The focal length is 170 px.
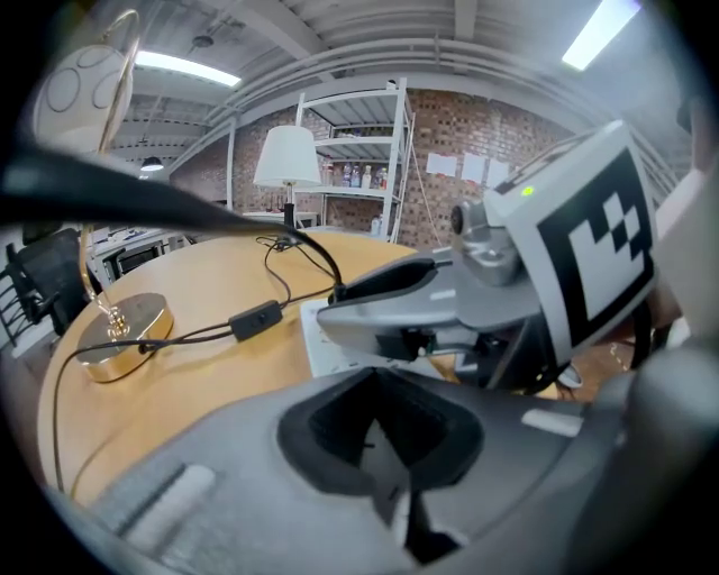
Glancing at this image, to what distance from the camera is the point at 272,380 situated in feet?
0.39

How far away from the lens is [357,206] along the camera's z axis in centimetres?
176.6

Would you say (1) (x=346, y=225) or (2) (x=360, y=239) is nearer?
(2) (x=360, y=239)

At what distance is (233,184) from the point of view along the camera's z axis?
7.050 ft

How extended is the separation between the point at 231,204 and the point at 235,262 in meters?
3.06

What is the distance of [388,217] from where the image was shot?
119.9 cm

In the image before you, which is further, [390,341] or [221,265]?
[221,265]

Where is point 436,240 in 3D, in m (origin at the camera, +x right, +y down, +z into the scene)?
(0.753, -0.461, 1.634)

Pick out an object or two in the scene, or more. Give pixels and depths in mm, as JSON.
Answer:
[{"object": "power strip", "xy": [326, 343], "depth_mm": 136}]

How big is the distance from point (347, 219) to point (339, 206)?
18.4 cm

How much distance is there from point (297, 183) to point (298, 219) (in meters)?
1.23

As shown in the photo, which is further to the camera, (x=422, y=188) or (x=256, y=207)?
(x=256, y=207)

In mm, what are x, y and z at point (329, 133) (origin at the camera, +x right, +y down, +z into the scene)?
(-380, -1706, 1482)

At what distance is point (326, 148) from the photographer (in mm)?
1225

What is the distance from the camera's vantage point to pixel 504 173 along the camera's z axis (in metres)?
1.15

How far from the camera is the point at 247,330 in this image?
15.2 cm

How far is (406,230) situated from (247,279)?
1670mm

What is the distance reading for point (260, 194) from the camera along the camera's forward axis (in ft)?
6.83
